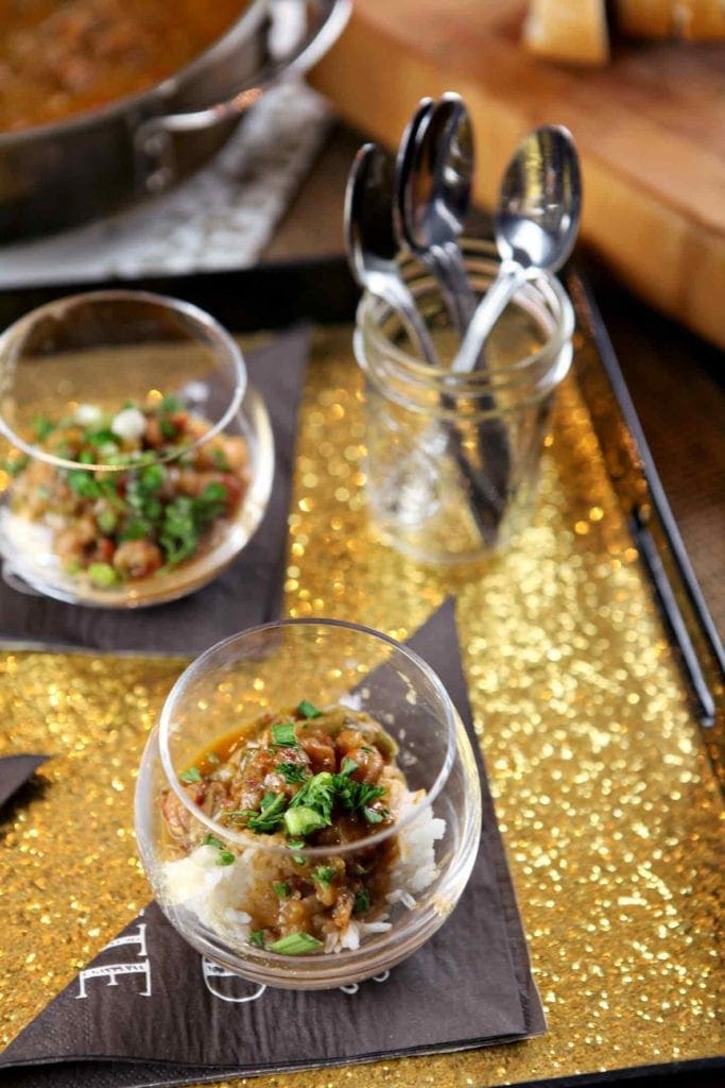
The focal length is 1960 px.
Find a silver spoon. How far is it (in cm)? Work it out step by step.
Location: (529, 225)
Edge pixels: (467, 371), (565, 130)
Span in the image = sqrt((565 - 467)**2 + (371 - 130)**2) = 260 px
Physical span ~ 7.5 cm
Distance from the camera = focal length * physical span / span in the image = 1960 * 7.5 / 260 = 56.5 cm
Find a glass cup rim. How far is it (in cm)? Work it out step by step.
Location: (285, 849)
Edge pixels: (159, 742), (456, 731)
Span in the image = sqrt((456 - 159)**2 + (742 - 731)**2) = 297 px
Physical span ~ 6.9 cm
Distance from the camera = focal length * physical span / span in the image = 1960 * 6.9 / 297 = 45.5 cm
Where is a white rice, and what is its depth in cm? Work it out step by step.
Location: (266, 868)
Edge pixels: (165, 901), (434, 855)
Span in the image = sqrt((434 - 165)**2 + (901 - 855)**2) = 273 px
Physical span ~ 6.2 cm
Distance from the camera = focal length * physical span / span in the image = 1960 * 6.2 / 273 = 44.5 cm
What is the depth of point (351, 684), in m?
0.508
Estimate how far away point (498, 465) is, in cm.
55.8
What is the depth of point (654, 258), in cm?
61.8
